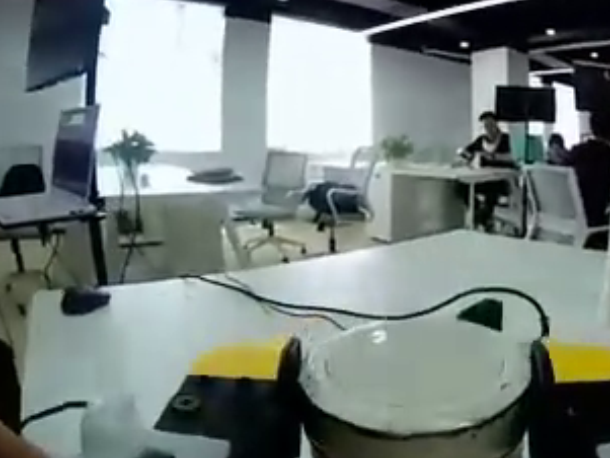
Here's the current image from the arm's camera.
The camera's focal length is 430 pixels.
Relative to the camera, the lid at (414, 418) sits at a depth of 8 cm.
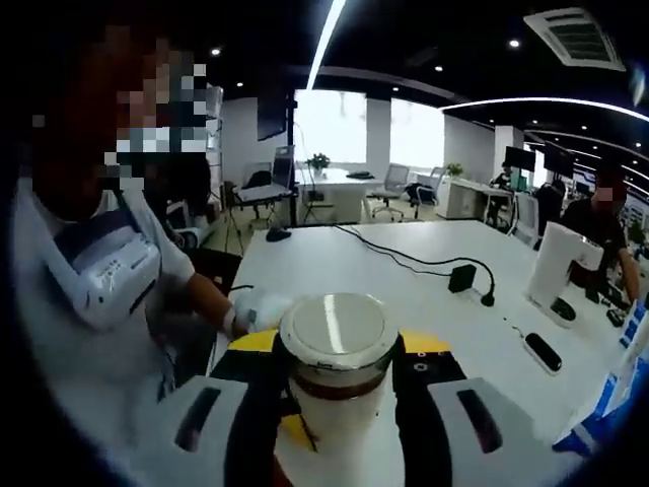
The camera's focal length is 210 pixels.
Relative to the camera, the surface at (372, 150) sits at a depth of 487 cm.
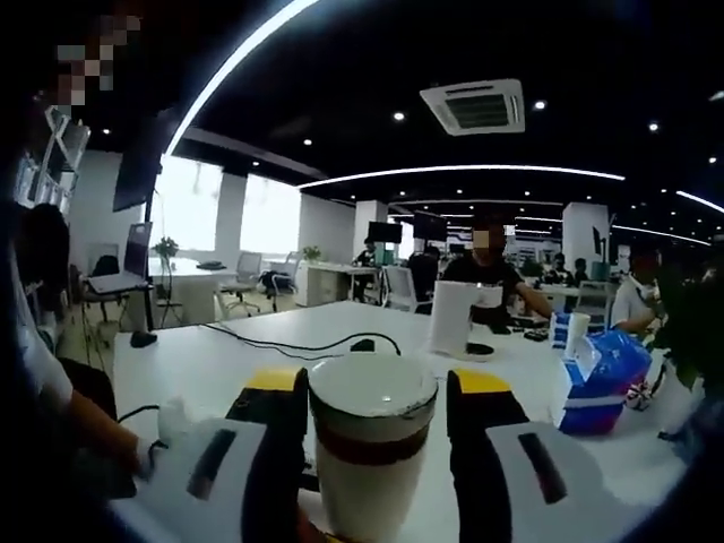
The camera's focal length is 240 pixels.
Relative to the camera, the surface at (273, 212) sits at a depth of 534 cm.
